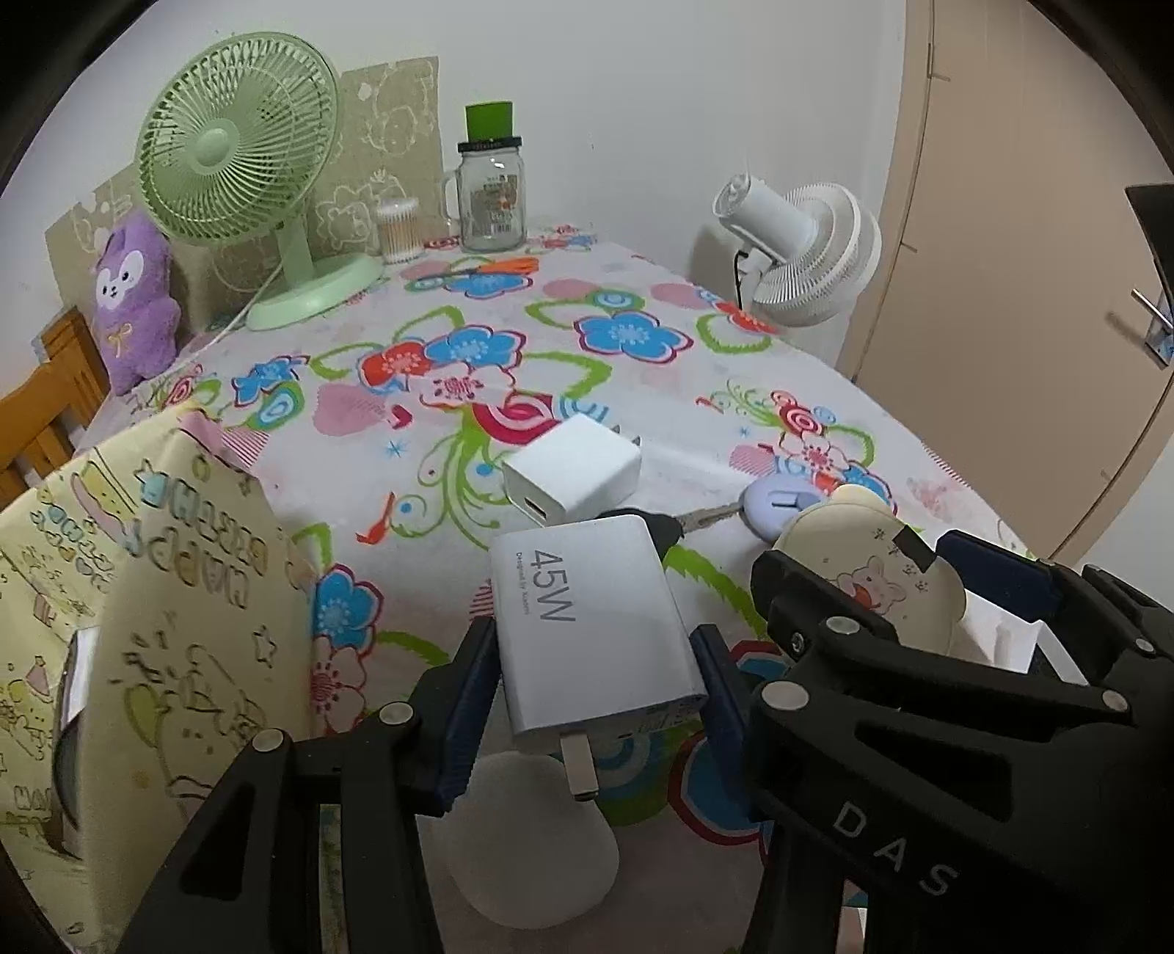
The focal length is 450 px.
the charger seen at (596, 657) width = 0.044 meters.
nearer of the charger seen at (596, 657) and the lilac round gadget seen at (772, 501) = The charger.
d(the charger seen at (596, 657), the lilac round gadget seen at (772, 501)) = 0.125 meters.
